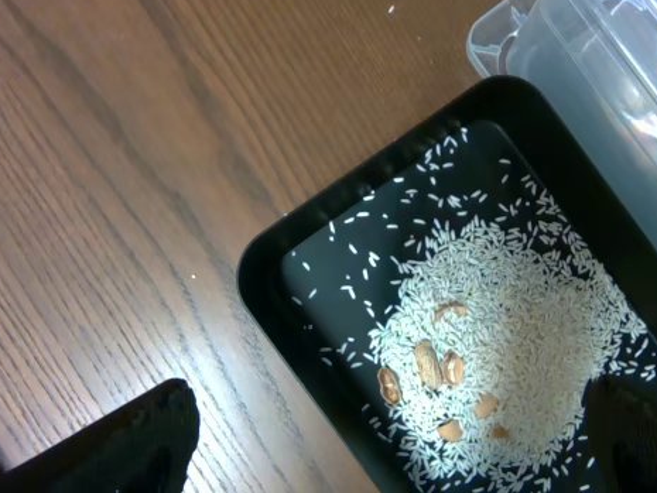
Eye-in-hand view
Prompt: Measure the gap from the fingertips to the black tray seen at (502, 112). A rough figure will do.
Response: That's about 216 millimetres.

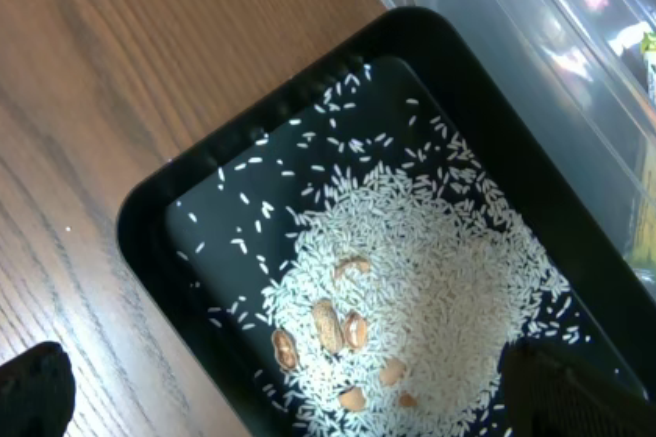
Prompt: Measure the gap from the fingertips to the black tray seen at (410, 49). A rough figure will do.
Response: That's about 216 millimetres.

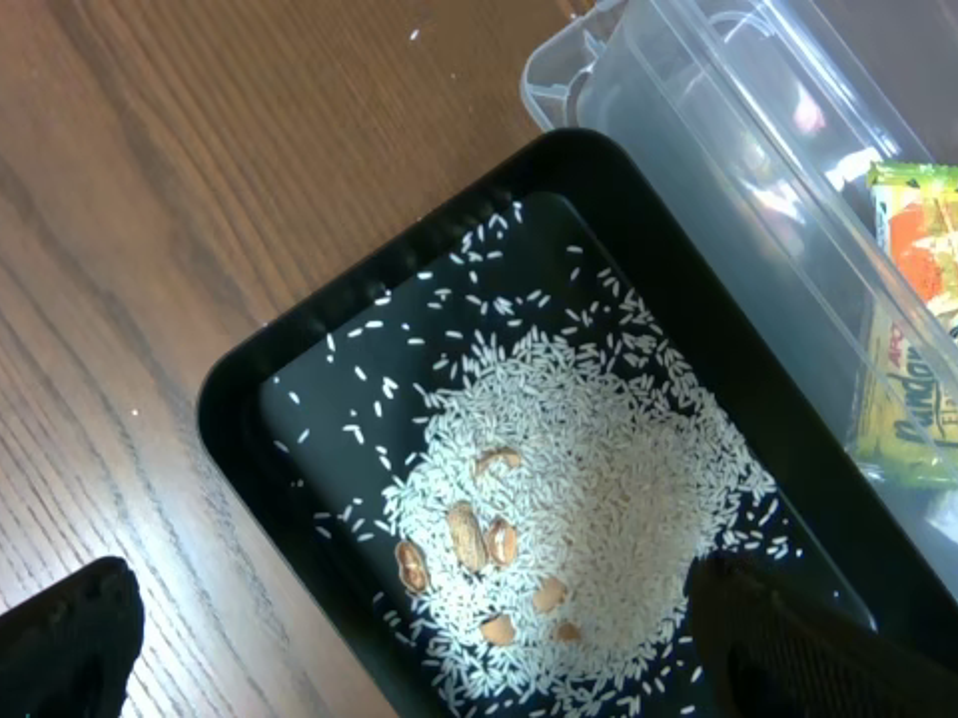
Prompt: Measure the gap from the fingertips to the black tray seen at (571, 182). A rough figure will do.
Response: That's about 216 millimetres.

